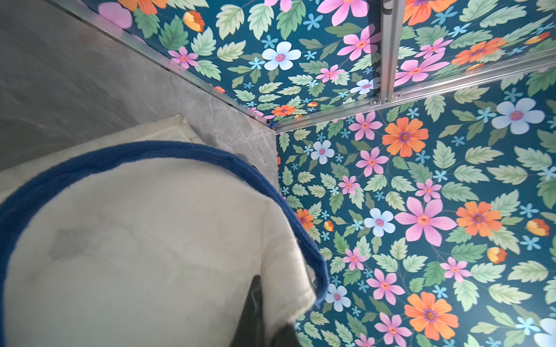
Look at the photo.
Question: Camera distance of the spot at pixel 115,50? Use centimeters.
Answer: It's about 30.6cm away.

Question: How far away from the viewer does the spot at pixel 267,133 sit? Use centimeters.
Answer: Looks like 72.5cm.

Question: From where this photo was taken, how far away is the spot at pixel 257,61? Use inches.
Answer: It's roughly 17.5in from the lens.

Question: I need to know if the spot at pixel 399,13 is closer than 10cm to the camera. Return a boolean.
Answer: false

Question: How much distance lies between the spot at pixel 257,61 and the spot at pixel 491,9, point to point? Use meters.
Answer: Best guess: 0.438m.

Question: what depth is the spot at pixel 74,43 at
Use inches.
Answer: 10.4in.

